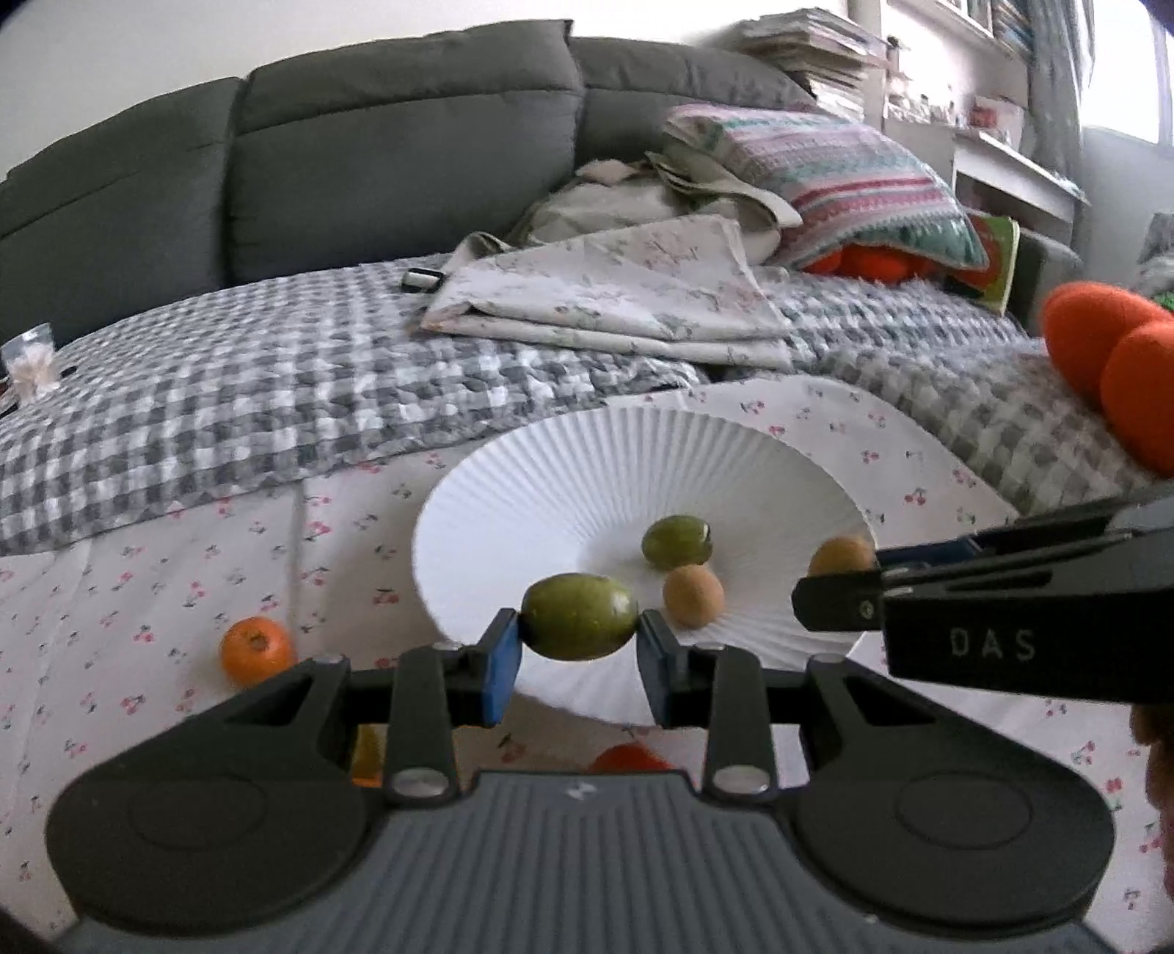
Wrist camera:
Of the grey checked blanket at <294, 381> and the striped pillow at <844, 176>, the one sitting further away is the striped pillow.
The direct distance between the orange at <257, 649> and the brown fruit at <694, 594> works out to 0.199 meters.
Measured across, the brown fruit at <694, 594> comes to 0.029 meters.
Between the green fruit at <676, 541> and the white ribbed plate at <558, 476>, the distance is 0.081 meters.
